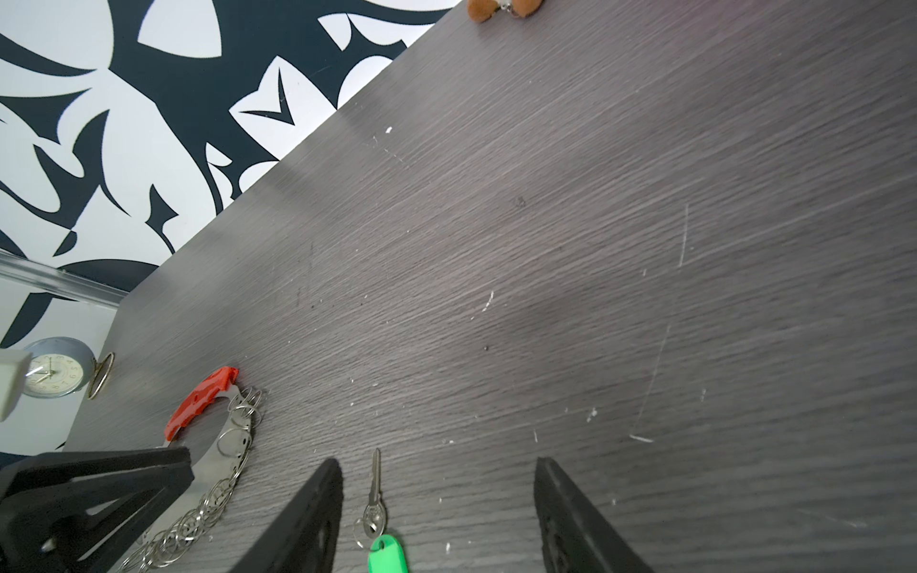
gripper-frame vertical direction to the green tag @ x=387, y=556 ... down
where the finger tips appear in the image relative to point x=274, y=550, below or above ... above
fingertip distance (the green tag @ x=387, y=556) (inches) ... 3.9
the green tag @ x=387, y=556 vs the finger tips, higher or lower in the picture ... lower
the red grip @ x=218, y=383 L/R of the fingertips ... left
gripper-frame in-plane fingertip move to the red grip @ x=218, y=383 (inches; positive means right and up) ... [-8.0, -4.8]
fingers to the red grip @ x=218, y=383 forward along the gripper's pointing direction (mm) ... 174
